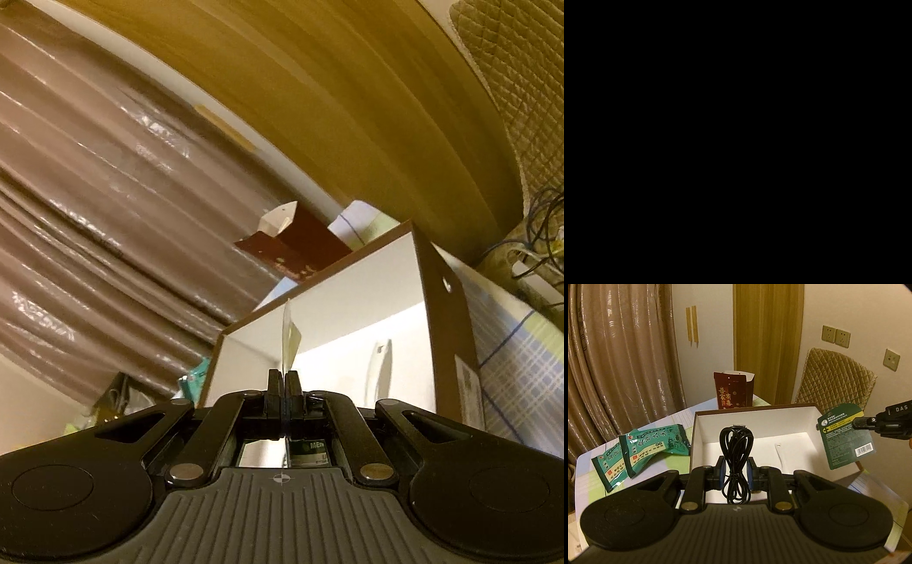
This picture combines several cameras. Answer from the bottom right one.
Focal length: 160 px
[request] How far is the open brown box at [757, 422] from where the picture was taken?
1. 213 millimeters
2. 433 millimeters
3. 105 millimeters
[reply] 2.
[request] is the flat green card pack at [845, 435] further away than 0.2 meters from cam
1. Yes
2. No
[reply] 1.
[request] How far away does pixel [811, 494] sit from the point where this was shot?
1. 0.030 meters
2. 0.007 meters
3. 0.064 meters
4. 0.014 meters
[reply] 3.
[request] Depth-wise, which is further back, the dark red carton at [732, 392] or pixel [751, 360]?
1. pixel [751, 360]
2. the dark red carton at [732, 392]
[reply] 1.
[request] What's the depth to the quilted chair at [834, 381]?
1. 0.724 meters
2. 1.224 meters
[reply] 1.
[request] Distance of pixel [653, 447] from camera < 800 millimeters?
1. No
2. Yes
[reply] 2.
